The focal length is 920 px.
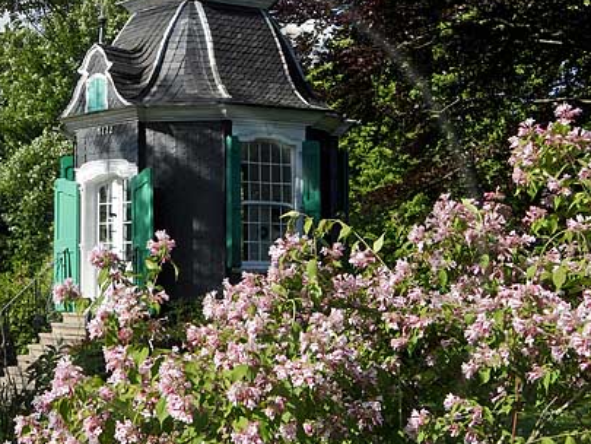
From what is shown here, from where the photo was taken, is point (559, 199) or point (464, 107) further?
point (464, 107)

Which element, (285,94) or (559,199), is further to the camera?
(285,94)

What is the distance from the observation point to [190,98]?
1422 centimetres

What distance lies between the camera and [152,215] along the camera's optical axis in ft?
46.3

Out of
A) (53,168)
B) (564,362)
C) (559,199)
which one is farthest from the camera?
(53,168)

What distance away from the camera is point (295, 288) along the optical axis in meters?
3.31

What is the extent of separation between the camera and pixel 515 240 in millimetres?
3473

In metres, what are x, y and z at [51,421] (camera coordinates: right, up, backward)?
(-0.88, -0.72, -3.22)

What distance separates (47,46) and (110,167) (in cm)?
929

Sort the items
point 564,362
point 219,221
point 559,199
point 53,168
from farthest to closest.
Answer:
point 53,168 → point 219,221 → point 559,199 → point 564,362

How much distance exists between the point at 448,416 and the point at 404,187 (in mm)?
12190

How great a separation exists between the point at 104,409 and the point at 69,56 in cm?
2097

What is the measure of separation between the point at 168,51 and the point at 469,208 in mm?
12071

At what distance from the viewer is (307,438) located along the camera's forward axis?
9.18ft

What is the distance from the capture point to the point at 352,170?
26.0m

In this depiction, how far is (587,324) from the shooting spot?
2628 millimetres

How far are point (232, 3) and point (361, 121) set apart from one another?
117 inches

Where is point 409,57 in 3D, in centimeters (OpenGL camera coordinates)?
(168, 248, -1458)

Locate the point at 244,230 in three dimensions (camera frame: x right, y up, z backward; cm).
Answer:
(-81, -13, -1440)

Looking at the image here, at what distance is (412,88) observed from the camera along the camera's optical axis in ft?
49.3

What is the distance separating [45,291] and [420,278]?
1523 cm

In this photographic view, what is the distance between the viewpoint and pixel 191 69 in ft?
48.3

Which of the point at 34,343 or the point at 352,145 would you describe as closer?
the point at 34,343
